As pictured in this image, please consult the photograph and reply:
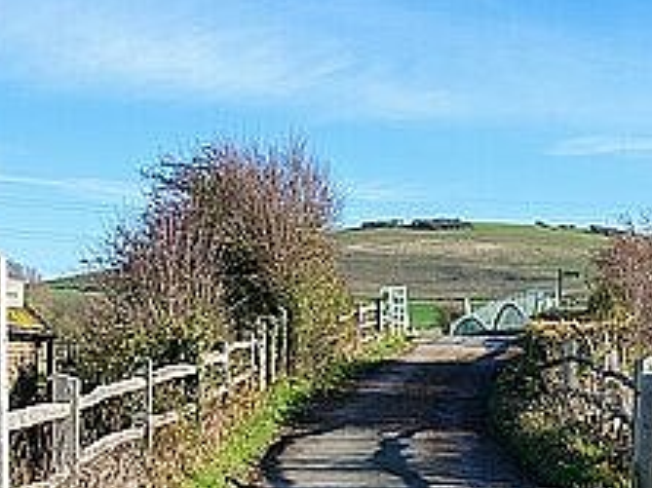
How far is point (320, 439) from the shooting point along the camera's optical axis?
22.9 metres

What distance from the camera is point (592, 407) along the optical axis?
21.1m

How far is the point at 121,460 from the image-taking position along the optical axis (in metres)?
13.4

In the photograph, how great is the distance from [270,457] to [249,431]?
1.59m

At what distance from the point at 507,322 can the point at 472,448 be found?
43.8m

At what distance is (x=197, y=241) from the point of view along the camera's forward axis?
31837mm

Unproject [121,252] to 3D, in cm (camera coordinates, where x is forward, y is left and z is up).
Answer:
(3237, 422, -20)

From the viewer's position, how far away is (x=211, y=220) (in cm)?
3381

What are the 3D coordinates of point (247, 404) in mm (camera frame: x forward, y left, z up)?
(23942, 1221, -2495)

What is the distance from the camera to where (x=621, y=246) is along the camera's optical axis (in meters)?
27.6

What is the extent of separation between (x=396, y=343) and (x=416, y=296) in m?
28.9

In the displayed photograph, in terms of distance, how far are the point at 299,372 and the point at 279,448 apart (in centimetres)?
1114

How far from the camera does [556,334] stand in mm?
25392

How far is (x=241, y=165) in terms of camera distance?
35606 millimetres

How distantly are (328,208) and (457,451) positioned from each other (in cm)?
1902

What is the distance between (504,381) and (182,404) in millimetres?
11221

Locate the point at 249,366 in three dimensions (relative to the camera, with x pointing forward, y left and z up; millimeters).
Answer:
(26238, 1285, -2087)

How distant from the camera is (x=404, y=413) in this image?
27343 millimetres
